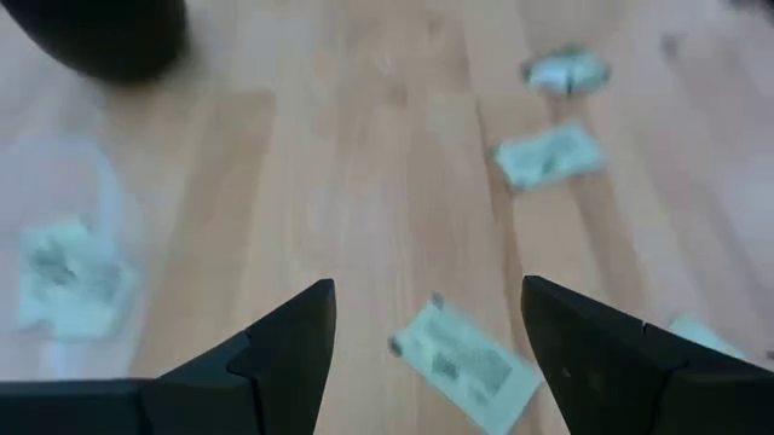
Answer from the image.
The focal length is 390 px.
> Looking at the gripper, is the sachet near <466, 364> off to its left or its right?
Right.
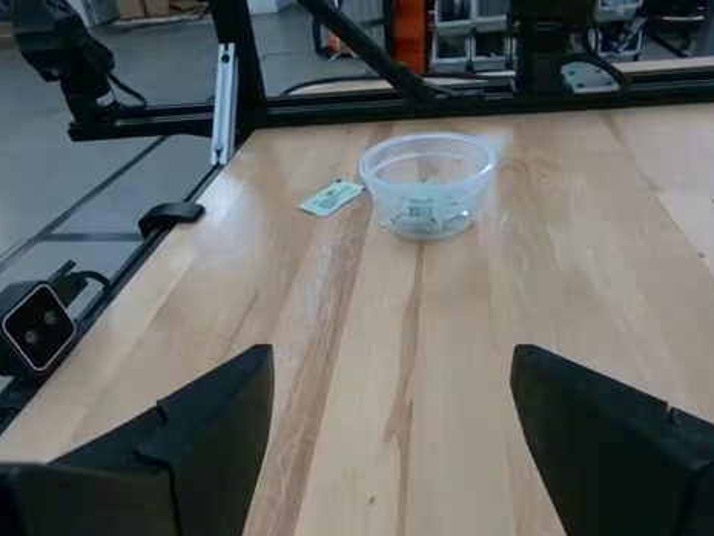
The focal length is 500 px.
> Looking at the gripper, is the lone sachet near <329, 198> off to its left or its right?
Left.
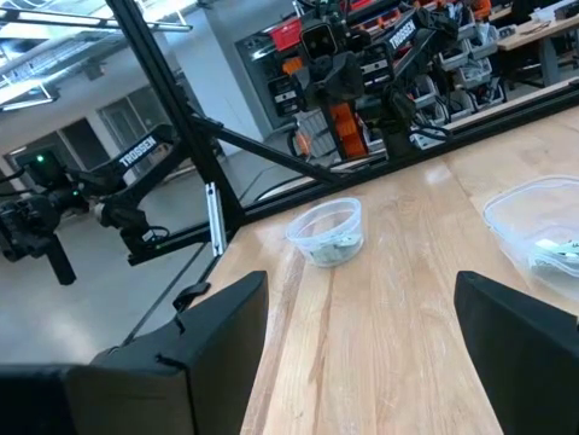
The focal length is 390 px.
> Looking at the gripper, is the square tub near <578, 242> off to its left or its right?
Right.
